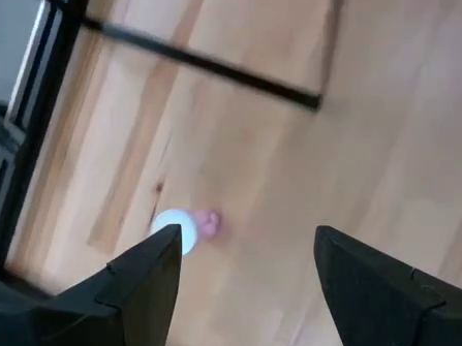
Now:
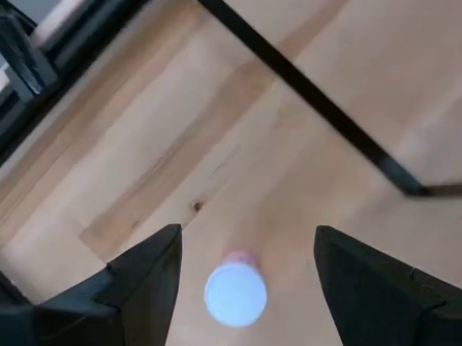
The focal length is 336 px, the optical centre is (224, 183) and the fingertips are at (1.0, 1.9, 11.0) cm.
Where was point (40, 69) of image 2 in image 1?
[14, 135]
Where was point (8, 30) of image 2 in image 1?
out of view
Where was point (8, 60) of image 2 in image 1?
out of view
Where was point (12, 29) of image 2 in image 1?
out of view
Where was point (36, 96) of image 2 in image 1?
[17, 154]
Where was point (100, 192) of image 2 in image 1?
[89, 205]
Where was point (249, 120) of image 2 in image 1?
[172, 106]
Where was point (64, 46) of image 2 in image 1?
[24, 111]
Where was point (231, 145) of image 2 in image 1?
[166, 131]
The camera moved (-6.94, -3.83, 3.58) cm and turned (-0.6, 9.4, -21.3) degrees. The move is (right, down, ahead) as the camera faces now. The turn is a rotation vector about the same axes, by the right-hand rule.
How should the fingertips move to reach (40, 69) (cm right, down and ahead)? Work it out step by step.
In image 1: (14, 135)
Lens distortion: small
Corrected for the turn = (14, 135) rotated by (0.6, -9.4, 21.3) degrees = (-33, 32)
Parallax in x = -33 - 40 = -73 px
Pixels from centre = -33 - 224 = -257 px
Depth = (focal length * move right - pixels from centre * move ahead) / parallax = (336 * (-6.94) - (-257) * 3.58) / (-73) = (-2331.84 - (-920.06)) / (-73) = -1411.78 / (-73) = 19.3 cm
Right of the camera = (x - centre x) * depth / focal length = (40 - 224) * 19.3 / 336 = -10.6 cm
Down from the camera = (y - centre y) * depth / focal length = (69 - 183) * 19.3 / 336 = -6.5 cm
From the fingertips = (right, down, depth) - fingertips = (-10.6, -6.5, 19.3) - (1.0, 1.9, 11.0) = (-11.6, -8.4, 8.3) cm
If I closed now, would that point be between the fingertips? no
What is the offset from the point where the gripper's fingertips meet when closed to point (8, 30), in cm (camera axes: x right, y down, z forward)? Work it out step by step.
In image 1: out of view, so can't triangulate
Depth ~ 19.1 cm
Right of the camera ~ -12.4 cm
Down from the camera ~ -8.8 cm
From the fingertips = (right, down, depth) - fingertips = (-12.4, -8.8, 19.1) - (1.0, 1.9, 11.0) = (-13.4, -10.7, 8.1) cm
If I closed now, would that point be between the fingertips? no
